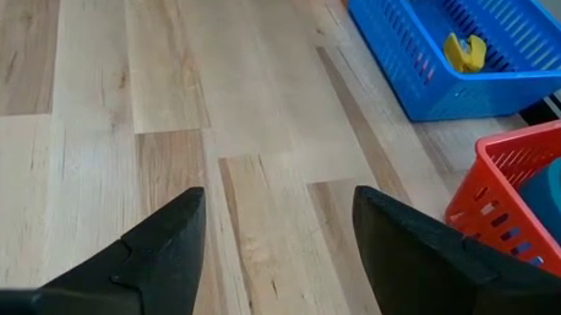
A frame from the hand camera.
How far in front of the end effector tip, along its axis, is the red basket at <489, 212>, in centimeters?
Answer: 6.7
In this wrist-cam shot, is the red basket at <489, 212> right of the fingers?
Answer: yes
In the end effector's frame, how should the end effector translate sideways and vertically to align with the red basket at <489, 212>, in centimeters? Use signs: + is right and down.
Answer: [10.4, 4.5]
